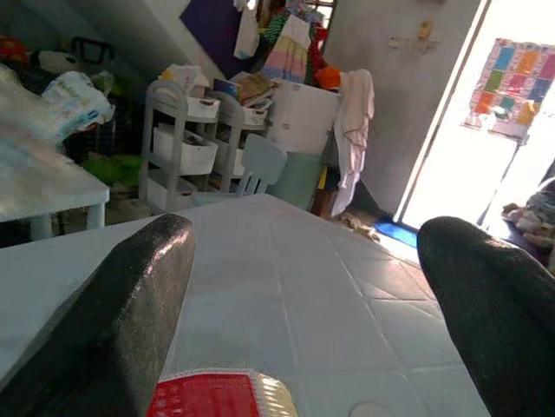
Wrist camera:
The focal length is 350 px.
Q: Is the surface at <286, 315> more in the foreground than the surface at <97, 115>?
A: yes
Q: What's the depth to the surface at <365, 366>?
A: 346 mm
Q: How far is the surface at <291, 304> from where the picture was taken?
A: 414 mm
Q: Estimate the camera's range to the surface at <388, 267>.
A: 581 mm
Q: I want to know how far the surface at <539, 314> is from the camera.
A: 65 mm
